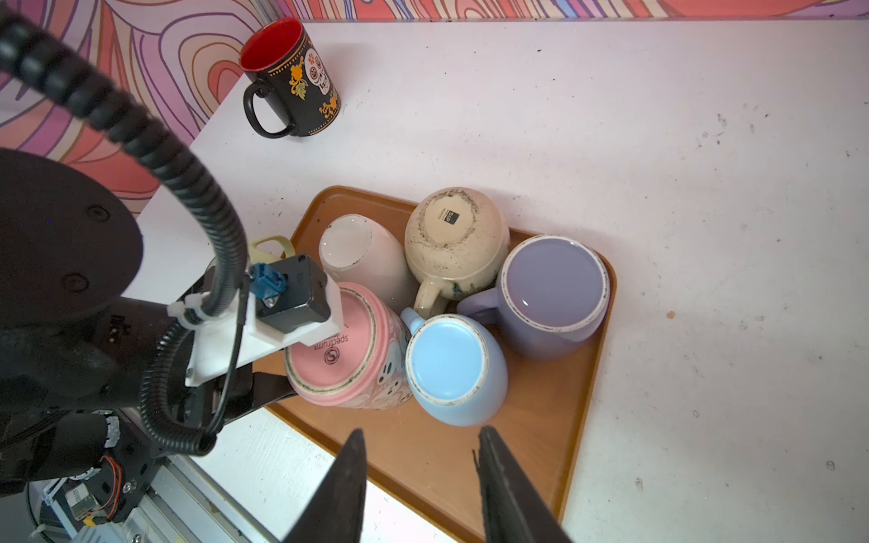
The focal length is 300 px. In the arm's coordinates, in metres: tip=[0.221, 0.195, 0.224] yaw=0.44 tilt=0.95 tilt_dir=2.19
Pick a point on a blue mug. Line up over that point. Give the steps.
Blue mug: at (451, 367)
Where the gripper would land: (475, 438)
Error right in the image ≈ -0.006 m
Error up in the image ≈ 0.041 m
Image right, in the arm's axes = (cos(yaw), sin(yaw)) = (cos(0.44), sin(0.44)) = (0.905, 0.426)
Image up, in the arm's axes = (-sin(yaw), cos(yaw)) = (-0.426, 0.905)
Move = error right * image right + error up * image up = -0.006 * (0.905, 0.426) + 0.041 * (-0.426, 0.905) = (-0.023, 0.035) m
Goal = tip + move = (0.221, 0.195) + (-0.023, 0.035) = (0.198, 0.230) m
Distance to move = sqrt((-0.023)^2 + 0.035^2) = 0.042 m
Lined up before moving (within 0.02 m)? 0.042 >= 0.02, so no
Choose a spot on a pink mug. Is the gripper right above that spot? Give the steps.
Pink mug: at (336, 350)
Where the gripper would land: (475, 438)
Error right in the image ≈ -0.088 m
Error up in the image ≈ 0.052 m
Image right, in the arm's axes = (cos(yaw), sin(yaw)) = (cos(0.44), sin(0.44)) = (0.905, 0.426)
Image up, in the arm's axes = (-sin(yaw), cos(yaw)) = (-0.426, 0.905)
Move = error right * image right + error up * image up = -0.088 * (0.905, 0.426) + 0.052 * (-0.426, 0.905) = (-0.102, 0.010) m
Goal = tip + move = (0.221, 0.195) + (-0.102, 0.010) = (0.119, 0.205) m
Distance to move = sqrt((-0.102)^2 + 0.010^2) = 0.102 m
Lined up (within 0.02 m)? 0.102 >= 0.02, so no
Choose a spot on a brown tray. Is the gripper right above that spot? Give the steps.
Brown tray: at (555, 423)
Where the gripper would land: (475, 438)
Error right in the image ≈ 0.071 m
Error up in the image ≈ 0.012 m
Image right, in the arm's axes = (cos(yaw), sin(yaw)) = (cos(0.44), sin(0.44)) = (0.905, 0.426)
Image up, in the arm's axes = (-sin(yaw), cos(yaw)) = (-0.426, 0.905)
Move = error right * image right + error up * image up = 0.071 * (0.905, 0.426) + 0.012 * (-0.426, 0.905) = (0.059, 0.041) m
Goal = tip + move = (0.221, 0.195) + (0.059, 0.041) = (0.280, 0.236) m
Distance to move = sqrt(0.059^2 + 0.041^2) = 0.072 m
Lined up (within 0.02 m)? 0.072 >= 0.02, so no
